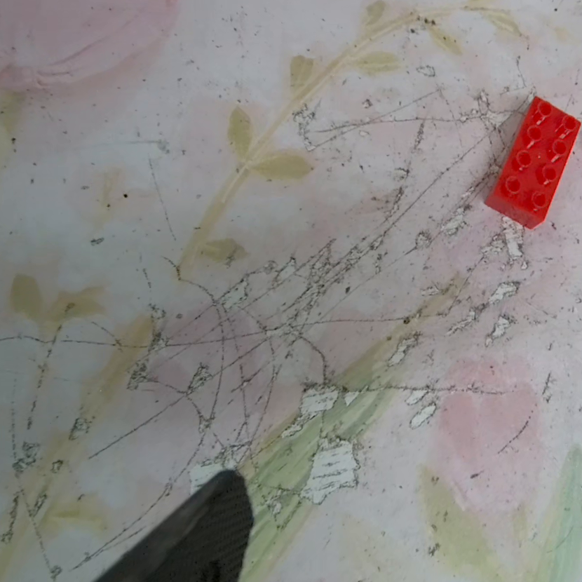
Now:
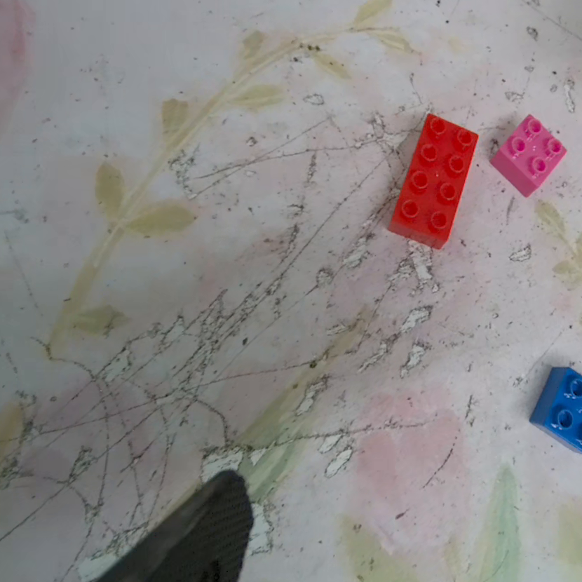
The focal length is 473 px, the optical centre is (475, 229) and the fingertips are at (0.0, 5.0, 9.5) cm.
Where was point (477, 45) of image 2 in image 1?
out of view
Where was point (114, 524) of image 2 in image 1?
[223, 437]
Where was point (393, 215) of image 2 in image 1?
[492, 190]
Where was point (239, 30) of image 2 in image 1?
out of view
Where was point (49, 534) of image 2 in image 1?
[167, 437]
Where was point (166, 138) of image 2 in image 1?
[292, 91]
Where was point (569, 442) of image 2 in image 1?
out of view
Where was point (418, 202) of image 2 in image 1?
[521, 180]
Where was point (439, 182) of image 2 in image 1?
[541, 163]
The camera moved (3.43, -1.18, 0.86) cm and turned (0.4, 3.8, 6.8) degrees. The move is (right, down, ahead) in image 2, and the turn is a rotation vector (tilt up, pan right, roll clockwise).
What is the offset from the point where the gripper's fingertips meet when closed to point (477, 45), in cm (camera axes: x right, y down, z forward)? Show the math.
Same point in image 1: out of view, so can't triangulate
Depth ≈ 30.9 cm
Right of the camera ≈ 0.2 cm
Down from the camera ≈ -11.3 cm
From the fingertips = (right, down, depth) − fingertips = (0.2, -11.3, 30.9) − (0.0, 5.0, 9.5) = (0.2, -16.3, 21.4) cm
If I closed now, would that point be between the fingertips? no
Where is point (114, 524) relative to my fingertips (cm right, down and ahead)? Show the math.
Same point in image 1: (223, 437)
Lens distortion: small
Corrected for the turn = (223, 437) rotated by (-0.4, -3.8, -6.8) degrees = (209, 480)
Shift in x = 209 − 114 = 95 px
Pixels from centre = 209 − 475 = -266 px
Depth = (focal length × move right − pixels from centre × move ahead) / shift = (473 × 3.43 − (-266) × 0.86) / 95 = (1622.39 − (-228.76)) / 95 = 1851.15 / 95 = 19.5 cm
Right of the camera ≈ -14.9 cm
Down from the camera ≈ 11.4 cm
From the fingertips = (right, down, depth) − fingertips = (-14.9, 11.4, 19.5) − (0.0, 5.0, 9.5) = (-14.9, 6.4, 10.0) cm
If I closed now, would that point be between the fingertips? no
